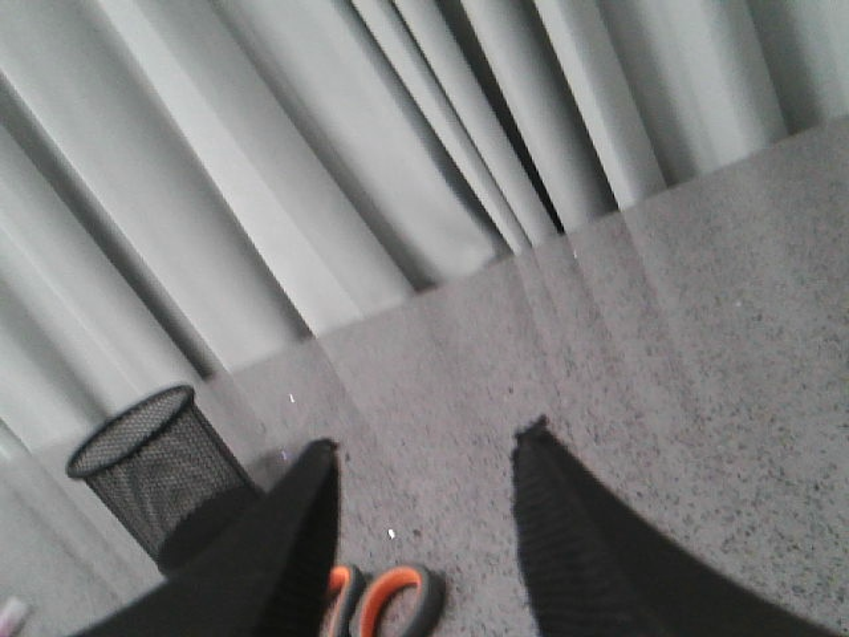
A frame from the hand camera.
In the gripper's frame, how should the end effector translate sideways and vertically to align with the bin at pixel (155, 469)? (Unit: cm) left by 17.0 centimetres / down by 17.2 centimetres
